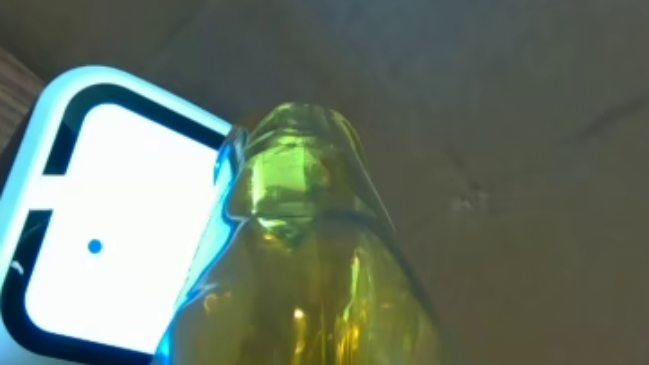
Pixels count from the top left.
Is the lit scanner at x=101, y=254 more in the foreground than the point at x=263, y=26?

yes

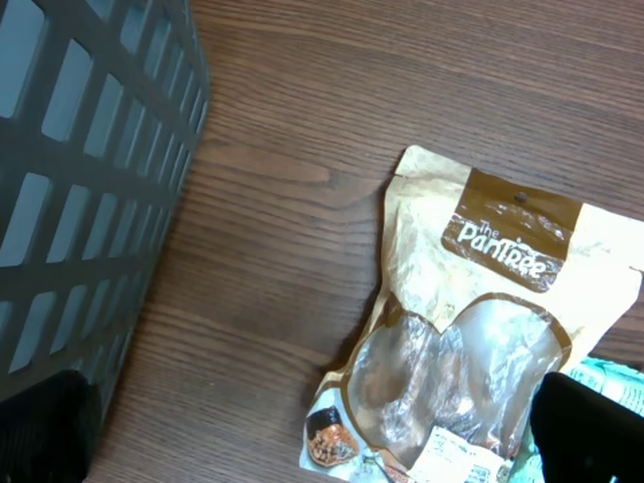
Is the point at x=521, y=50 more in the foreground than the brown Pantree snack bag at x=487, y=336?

no

